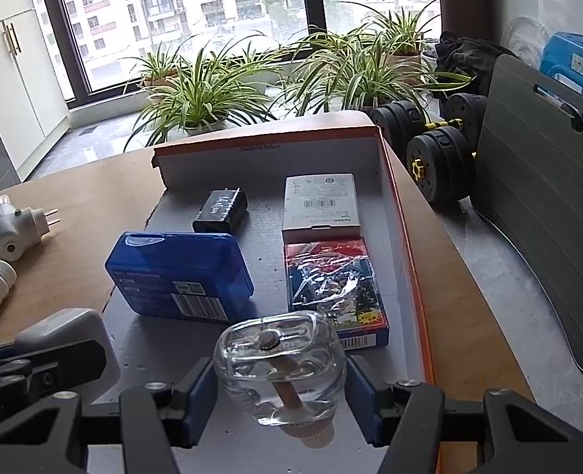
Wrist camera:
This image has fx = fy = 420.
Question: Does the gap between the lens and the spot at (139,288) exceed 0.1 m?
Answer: Yes.

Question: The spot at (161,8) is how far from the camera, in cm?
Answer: Approximately 168.4 cm.

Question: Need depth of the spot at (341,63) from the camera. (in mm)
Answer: Approximately 1212 mm.

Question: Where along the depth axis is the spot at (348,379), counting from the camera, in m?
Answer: Approximately 0.122 m.

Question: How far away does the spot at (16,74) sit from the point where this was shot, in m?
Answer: Approximately 1.384 m.

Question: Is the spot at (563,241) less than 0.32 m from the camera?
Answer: No.

